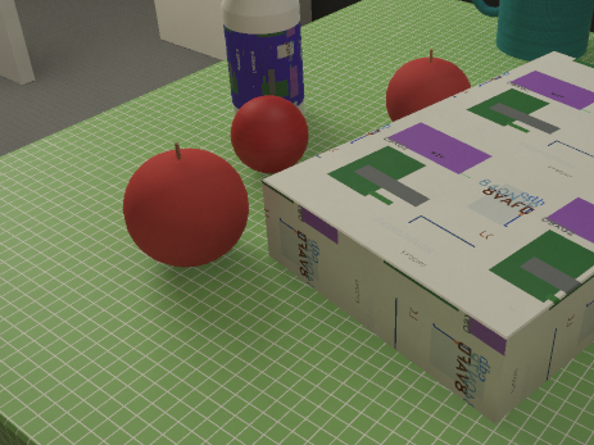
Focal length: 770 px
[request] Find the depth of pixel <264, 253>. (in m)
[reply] 0.494 m
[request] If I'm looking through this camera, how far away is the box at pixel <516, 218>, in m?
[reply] 0.410 m
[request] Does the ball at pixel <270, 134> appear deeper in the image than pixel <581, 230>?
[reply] yes
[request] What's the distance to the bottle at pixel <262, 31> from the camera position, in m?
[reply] 0.582 m
